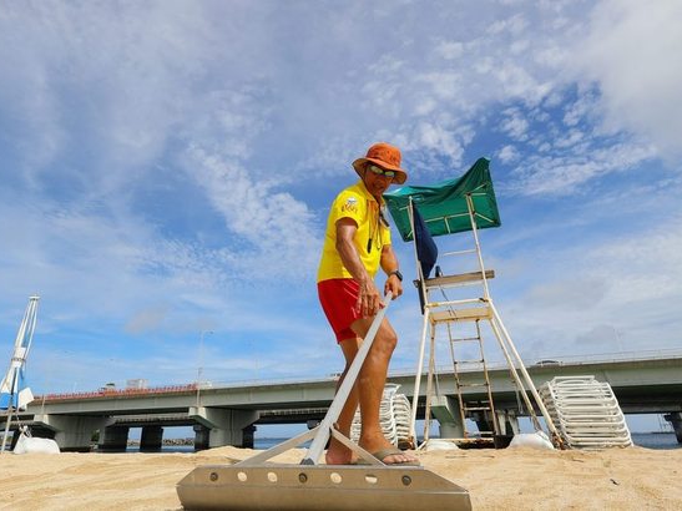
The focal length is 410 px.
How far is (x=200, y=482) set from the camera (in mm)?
1687

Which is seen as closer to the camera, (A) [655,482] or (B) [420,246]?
(A) [655,482]

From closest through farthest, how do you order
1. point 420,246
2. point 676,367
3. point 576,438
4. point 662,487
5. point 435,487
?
point 435,487
point 662,487
point 576,438
point 420,246
point 676,367

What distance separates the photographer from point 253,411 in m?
41.9

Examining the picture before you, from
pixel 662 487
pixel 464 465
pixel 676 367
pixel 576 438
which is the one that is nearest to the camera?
pixel 662 487

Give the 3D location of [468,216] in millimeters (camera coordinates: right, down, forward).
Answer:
(3116, -968, 10217)

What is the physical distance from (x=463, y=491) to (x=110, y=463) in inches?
197

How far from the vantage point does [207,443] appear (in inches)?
1685

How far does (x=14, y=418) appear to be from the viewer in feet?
144

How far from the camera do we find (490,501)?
2279 mm

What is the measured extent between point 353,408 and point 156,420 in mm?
60088

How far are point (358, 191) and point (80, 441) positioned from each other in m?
50.6

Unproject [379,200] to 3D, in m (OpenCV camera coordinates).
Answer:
(0.31, -0.45, 3.36)

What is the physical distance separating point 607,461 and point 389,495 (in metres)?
4.16

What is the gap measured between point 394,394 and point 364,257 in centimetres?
690

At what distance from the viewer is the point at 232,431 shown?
3825cm

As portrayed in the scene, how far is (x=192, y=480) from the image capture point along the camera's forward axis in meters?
1.71

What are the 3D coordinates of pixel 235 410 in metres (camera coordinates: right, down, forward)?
(-10.03, 14.66, 38.69)

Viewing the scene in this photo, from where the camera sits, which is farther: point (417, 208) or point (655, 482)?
point (417, 208)

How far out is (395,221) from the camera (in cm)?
1029

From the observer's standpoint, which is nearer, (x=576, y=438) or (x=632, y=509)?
(x=632, y=509)

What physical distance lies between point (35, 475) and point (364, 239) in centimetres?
413

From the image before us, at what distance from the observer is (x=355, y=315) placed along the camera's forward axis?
285 centimetres
